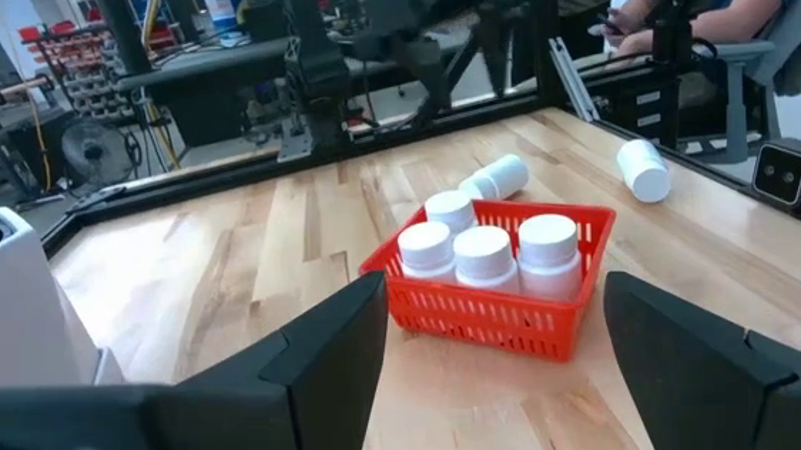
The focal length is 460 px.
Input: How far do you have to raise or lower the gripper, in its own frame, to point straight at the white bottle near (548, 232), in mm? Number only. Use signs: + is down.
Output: 54
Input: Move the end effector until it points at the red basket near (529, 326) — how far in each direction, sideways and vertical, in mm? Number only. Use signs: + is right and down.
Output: 33, 101
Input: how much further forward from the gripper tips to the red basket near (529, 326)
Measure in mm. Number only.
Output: 136
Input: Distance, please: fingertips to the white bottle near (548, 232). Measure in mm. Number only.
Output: 180
